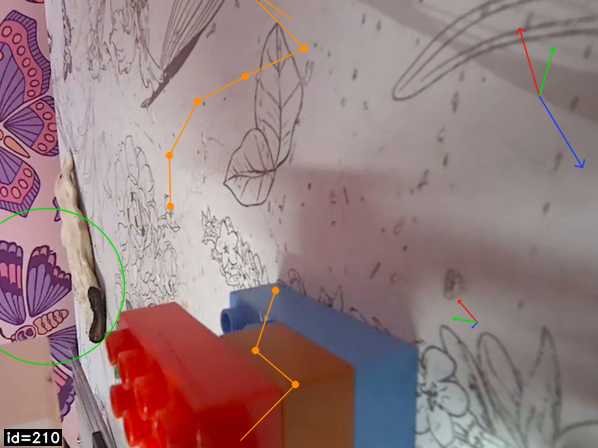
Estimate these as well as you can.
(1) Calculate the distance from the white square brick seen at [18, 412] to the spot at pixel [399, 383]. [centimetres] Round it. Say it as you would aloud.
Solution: nine centimetres
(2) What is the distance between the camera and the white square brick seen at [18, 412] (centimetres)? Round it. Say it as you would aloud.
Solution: eleven centimetres
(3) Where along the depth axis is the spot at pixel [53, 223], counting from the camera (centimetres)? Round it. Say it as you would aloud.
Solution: sixty-nine centimetres
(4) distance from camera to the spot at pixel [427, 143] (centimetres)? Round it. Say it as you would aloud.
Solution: twelve centimetres
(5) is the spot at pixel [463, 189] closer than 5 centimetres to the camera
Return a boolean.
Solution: false
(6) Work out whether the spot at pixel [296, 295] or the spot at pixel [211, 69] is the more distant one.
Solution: the spot at pixel [211, 69]
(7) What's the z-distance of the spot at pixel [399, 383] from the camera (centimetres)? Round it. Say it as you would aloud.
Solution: twelve centimetres
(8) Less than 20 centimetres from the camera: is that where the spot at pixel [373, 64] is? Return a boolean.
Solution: true
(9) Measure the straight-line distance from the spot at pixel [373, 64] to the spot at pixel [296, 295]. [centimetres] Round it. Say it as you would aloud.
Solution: seven centimetres
